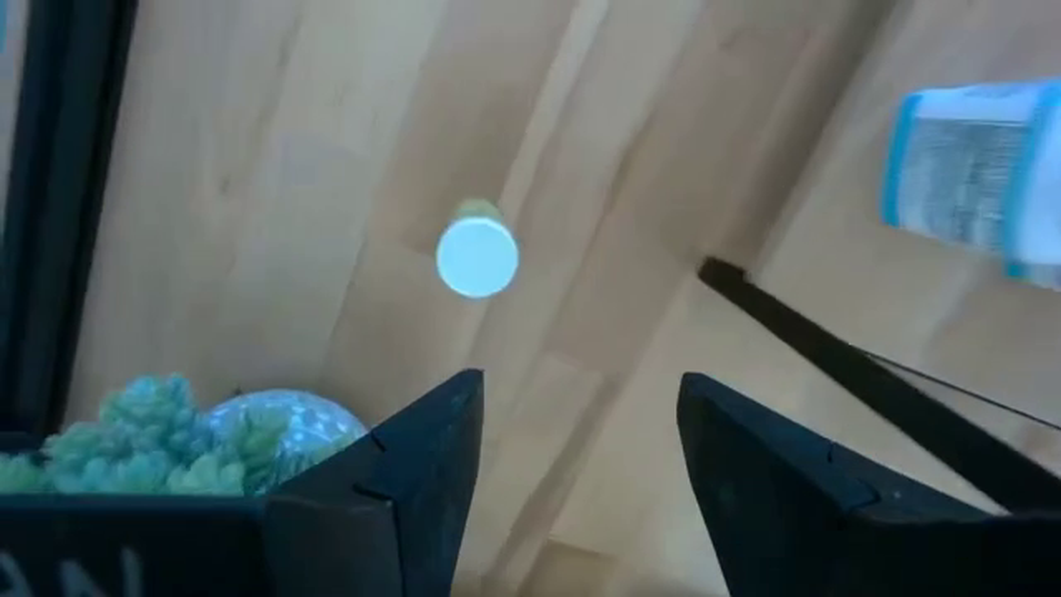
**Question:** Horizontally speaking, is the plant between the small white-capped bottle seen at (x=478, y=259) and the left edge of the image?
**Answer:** yes

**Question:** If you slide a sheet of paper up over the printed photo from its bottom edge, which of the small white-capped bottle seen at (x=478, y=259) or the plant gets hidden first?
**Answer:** the plant

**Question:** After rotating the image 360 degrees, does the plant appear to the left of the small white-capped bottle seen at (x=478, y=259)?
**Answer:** yes

